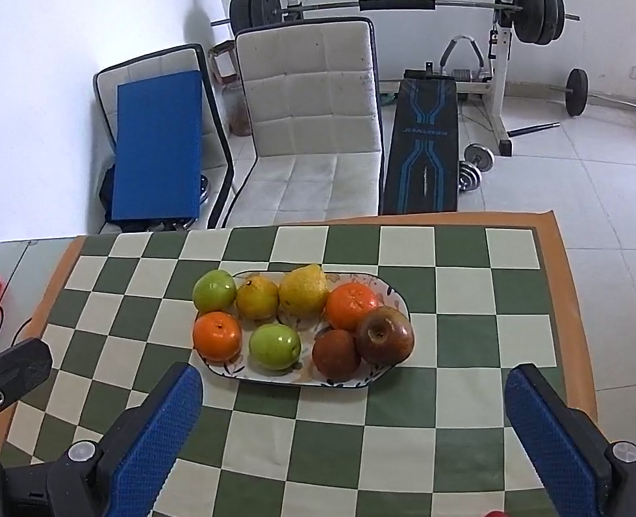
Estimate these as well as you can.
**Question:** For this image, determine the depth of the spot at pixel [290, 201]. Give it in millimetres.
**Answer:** Roughly 1097 millimetres.

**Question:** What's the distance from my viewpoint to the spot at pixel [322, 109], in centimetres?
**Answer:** Roughly 110.9 centimetres.

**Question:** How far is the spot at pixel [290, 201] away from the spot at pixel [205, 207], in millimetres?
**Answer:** Roughly 261 millimetres.

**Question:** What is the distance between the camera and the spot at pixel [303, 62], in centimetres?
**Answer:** Roughly 102.3 centimetres.

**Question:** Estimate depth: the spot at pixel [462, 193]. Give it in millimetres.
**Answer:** Roughly 1593 millimetres.

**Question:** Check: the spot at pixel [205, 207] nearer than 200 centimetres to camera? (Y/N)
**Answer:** Y.

